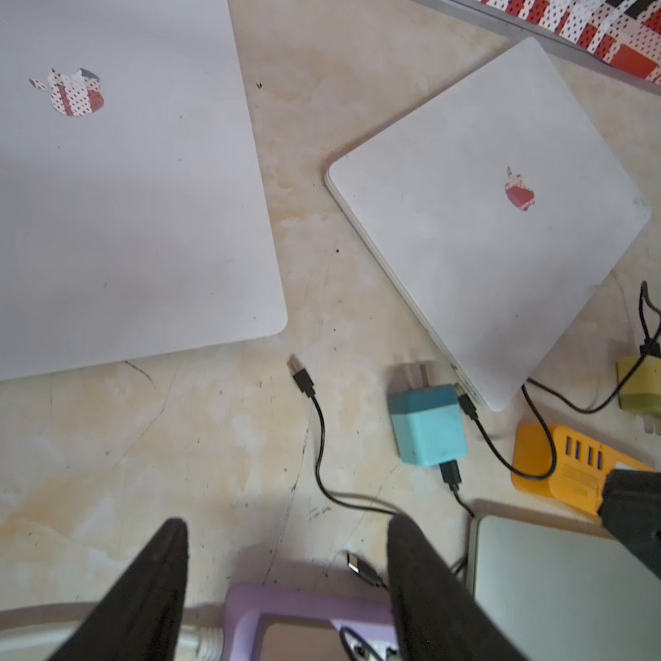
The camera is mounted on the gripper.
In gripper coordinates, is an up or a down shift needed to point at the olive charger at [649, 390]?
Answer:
In the tool frame, pointing straight at the olive charger at [649, 390] requires the gripper to move down.
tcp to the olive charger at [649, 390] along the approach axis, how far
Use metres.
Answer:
Ignoring sideways offset, the olive charger at [649, 390] is ahead of the fingertips along the approach axis by 0.19 m.
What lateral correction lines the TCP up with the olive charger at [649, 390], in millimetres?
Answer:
The arm's lateral step to align the jaws with the olive charger at [649, 390] is 306 mm to the right.
